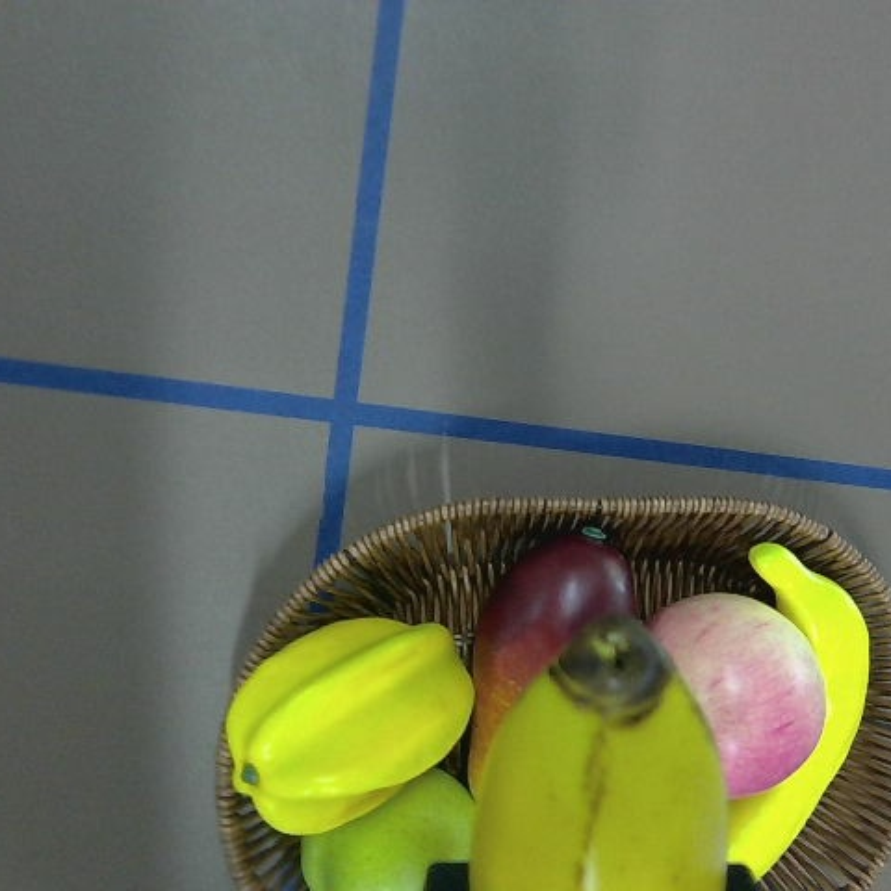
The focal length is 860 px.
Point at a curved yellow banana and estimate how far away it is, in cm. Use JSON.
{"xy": [606, 789], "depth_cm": 16.4}
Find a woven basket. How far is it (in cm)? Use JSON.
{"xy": [427, 567], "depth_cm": 36.5}
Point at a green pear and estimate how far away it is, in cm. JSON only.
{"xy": [383, 852], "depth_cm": 32.3}
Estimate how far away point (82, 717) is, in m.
0.36
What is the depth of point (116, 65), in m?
0.33
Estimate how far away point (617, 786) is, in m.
0.16
